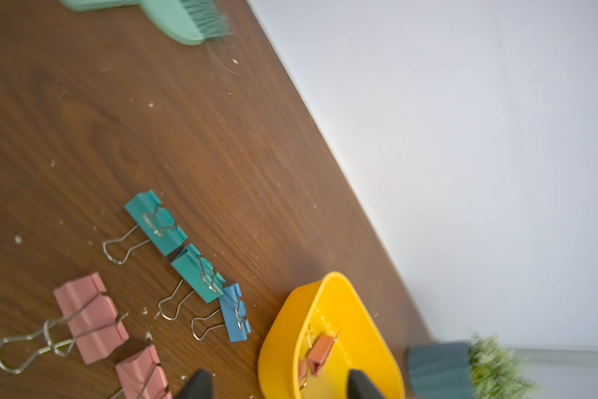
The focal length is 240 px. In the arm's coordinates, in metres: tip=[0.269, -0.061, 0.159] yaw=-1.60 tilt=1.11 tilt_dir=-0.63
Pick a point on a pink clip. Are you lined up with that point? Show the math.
Pink clip: pixel (145, 379)
Where the gripper would land if it went straight down: (138, 357)
Gap right in the picture ~ 0.006 m
Gap up in the picture ~ -0.015 m
Picture right, in the arm's axes = (cos(yaw), sin(yaw)) = (cos(-1.60), sin(-1.60)) = (-0.029, -1.000)
Picture up, in the arm's axes = (-sin(yaw), cos(yaw)) = (1.000, -0.029)
Move = gap right * picture right + gap up * picture up = 0.006 * (-0.029, -1.000) + (-0.015) * (1.000, -0.029) = (-0.015, -0.006) m
New position = tip + move = (0.269, -0.061) + (-0.015, -0.006) = (0.254, -0.067) m
Distance to move = sqrt((-0.015)**2 + (-0.006)**2) = 0.016 m
Lined up (within 0.02 m)? 0.016 < 0.02, so yes
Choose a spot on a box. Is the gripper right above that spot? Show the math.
Box: pixel (286, 339)
Where the gripper would land if it went straight down: (138, 357)
Gap right in the picture ~ 0.122 m
Gap up in the picture ~ 0.011 m
Picture right, in the arm's axes = (cos(yaw), sin(yaw)) = (cos(-1.60), sin(-1.60)) = (-0.029, -1.000)
Picture up, in the arm's axes = (-sin(yaw), cos(yaw)) = (1.000, -0.029)
Move = gap right * picture right + gap up * picture up = 0.122 * (-0.029, -1.000) + 0.011 * (1.000, -0.029) = (0.007, -0.122) m
New position = tip + move = (0.269, -0.061) + (0.007, -0.122) = (0.276, -0.183) m
Distance to move = sqrt(0.007**2 + (-0.122)**2) = 0.122 m
Lined up (within 0.02 m)? 0.122 >= 0.02, so no
